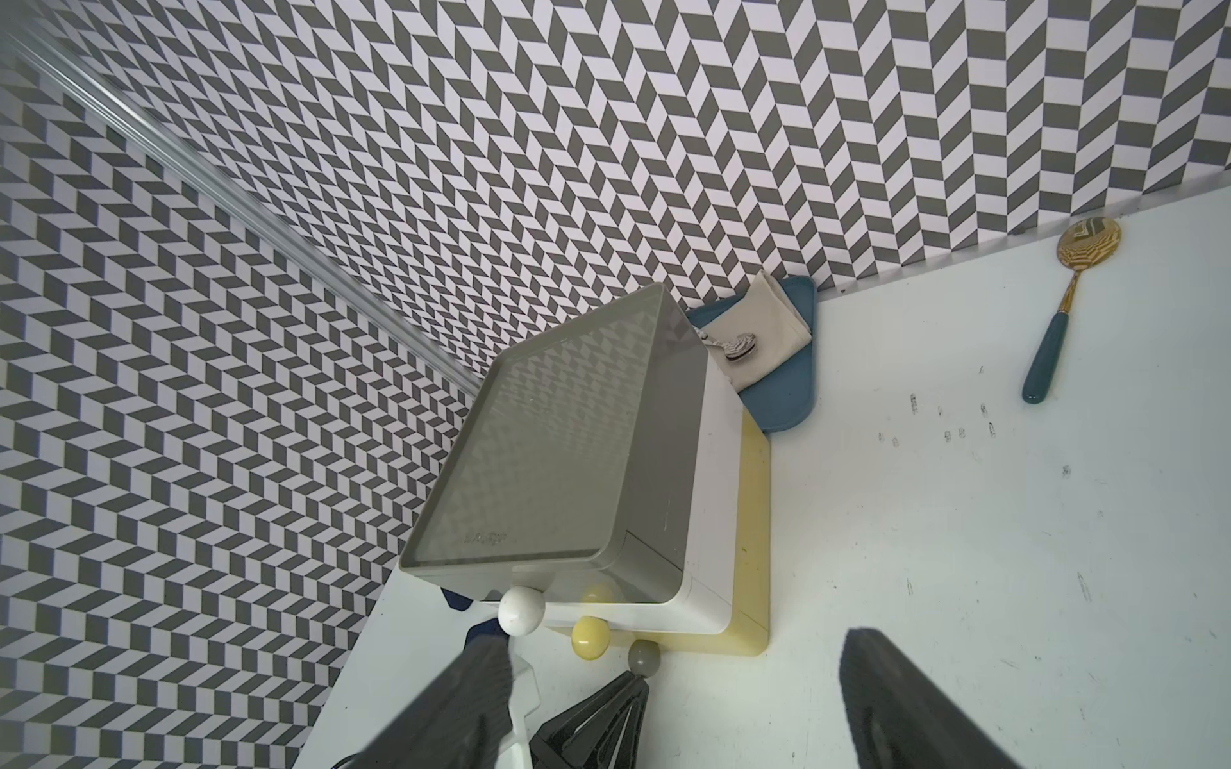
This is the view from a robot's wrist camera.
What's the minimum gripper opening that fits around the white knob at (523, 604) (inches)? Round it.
Approximately 1 in.
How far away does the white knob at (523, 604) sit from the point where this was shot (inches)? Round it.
Approximately 10 in.
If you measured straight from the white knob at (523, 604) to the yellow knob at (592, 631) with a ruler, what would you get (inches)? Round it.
Approximately 3 in.
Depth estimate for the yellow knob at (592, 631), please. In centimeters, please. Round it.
Approximately 31 cm.
